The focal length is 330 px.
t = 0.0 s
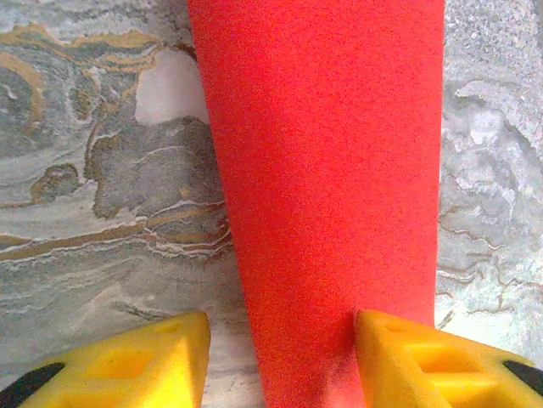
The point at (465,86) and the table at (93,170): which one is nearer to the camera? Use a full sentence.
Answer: The point at (465,86) and the table at (93,170) differ in depth, and the closer of them is the table at (93,170).
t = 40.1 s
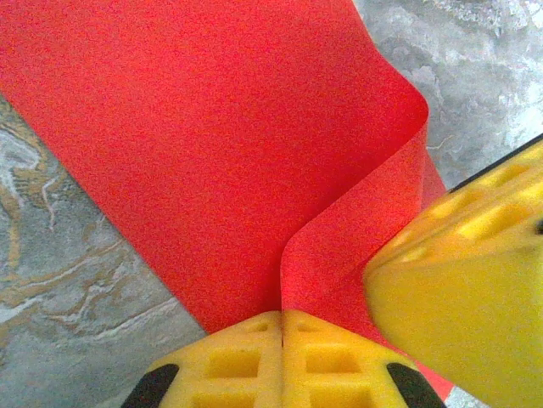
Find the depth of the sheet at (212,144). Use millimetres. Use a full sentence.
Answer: The distance between the camera and the sheet at (212,144) comes out to 87 mm.
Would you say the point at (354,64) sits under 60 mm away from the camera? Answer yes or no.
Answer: no
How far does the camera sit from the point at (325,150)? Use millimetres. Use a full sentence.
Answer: Measured from the camera, the point at (325,150) is 103 mm away.
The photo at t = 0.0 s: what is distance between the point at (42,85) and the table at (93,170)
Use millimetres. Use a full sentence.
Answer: The table at (93,170) lies at a distance from the point at (42,85) of about 19 mm.
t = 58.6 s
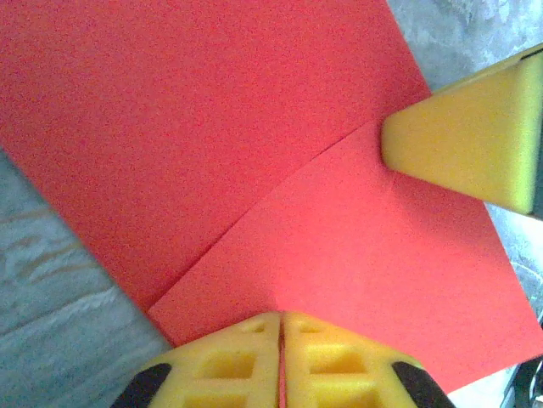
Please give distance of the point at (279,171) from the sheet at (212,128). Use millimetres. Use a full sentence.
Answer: As the crow flies, the point at (279,171) to the sheet at (212,128) is 21 mm.
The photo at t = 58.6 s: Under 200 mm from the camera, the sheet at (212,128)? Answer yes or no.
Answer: yes
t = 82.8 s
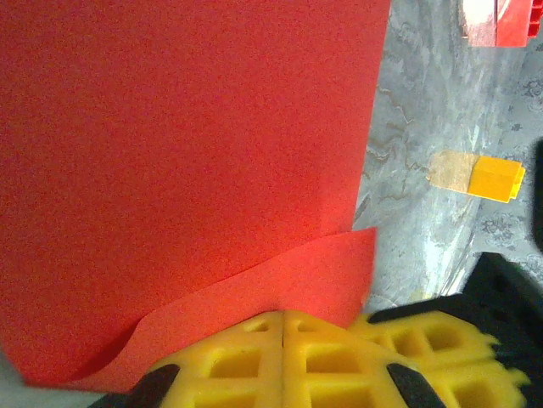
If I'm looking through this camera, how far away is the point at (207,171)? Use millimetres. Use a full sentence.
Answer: The point at (207,171) lies at roughly 62 mm from the camera.
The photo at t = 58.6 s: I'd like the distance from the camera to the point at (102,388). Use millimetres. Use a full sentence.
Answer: The point at (102,388) lies at roughly 68 mm from the camera.
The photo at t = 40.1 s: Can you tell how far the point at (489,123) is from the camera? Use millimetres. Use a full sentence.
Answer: The range from the camera to the point at (489,123) is 144 mm.
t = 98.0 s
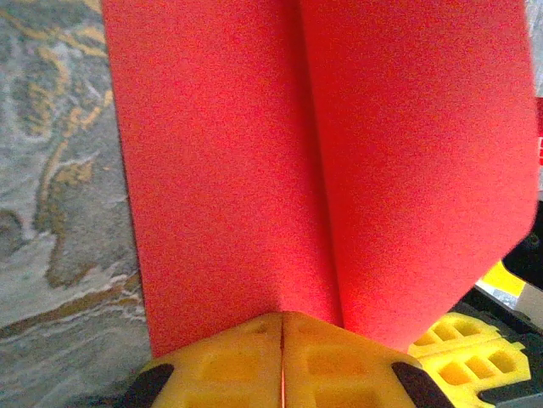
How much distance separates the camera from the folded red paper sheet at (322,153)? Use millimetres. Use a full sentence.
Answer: The folded red paper sheet at (322,153) appears at a camera distance of 87 mm.
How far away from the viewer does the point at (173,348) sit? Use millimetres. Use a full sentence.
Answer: The distance between the lens and the point at (173,348) is 68 mm.
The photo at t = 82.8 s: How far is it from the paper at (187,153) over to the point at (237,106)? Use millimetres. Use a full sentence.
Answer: The real-world distance between the paper at (187,153) and the point at (237,106) is approximately 14 mm.
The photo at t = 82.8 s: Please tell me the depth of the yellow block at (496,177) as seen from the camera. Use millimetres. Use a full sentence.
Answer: The yellow block at (496,177) has a depth from the camera of 331 mm.
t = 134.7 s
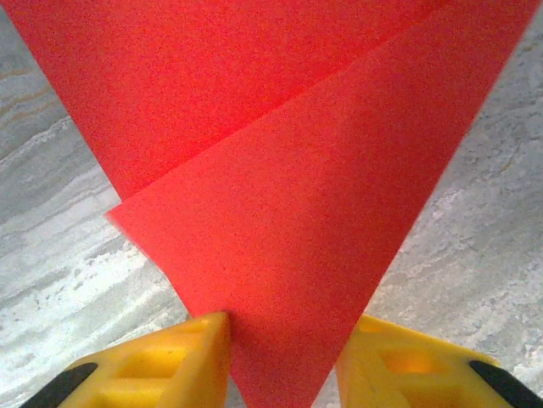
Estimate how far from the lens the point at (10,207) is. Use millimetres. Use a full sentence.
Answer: The z-distance from the camera to the point at (10,207) is 97 mm.
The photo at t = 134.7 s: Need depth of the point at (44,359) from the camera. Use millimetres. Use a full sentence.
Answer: The distance from the camera to the point at (44,359) is 102 mm.
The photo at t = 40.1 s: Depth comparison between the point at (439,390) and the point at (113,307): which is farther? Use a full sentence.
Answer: Of the point at (439,390) and the point at (113,307), the camera is farther from the point at (439,390).
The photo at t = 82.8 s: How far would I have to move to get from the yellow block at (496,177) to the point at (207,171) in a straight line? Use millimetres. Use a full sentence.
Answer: Measured point to point, the yellow block at (496,177) and the point at (207,171) are 357 mm apart.
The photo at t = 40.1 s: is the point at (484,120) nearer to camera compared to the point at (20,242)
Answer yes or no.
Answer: no
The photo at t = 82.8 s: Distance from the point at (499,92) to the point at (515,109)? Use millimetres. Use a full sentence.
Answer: The distance from the point at (515,109) to the point at (499,92) is 234 mm.
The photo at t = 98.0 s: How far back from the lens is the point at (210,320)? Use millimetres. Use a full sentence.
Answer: The point at (210,320) sits 72 mm from the camera.
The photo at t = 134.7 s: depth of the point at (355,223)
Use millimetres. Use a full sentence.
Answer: The scene depth at the point at (355,223) is 84 mm.
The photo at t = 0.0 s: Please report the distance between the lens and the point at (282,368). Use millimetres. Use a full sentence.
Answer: Along the camera's viewing axis, the point at (282,368) is 99 mm out.
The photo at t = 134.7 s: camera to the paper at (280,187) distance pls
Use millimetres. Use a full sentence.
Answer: Seen from the camera, the paper at (280,187) lies at a depth of 87 mm.
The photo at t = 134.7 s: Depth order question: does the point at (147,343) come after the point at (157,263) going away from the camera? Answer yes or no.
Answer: no
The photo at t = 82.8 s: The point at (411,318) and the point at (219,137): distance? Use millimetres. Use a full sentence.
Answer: The distance of the point at (411,318) from the point at (219,137) is about 97 mm.
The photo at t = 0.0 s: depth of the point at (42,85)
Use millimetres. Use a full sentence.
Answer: The camera is separated from the point at (42,85) by 67 mm.
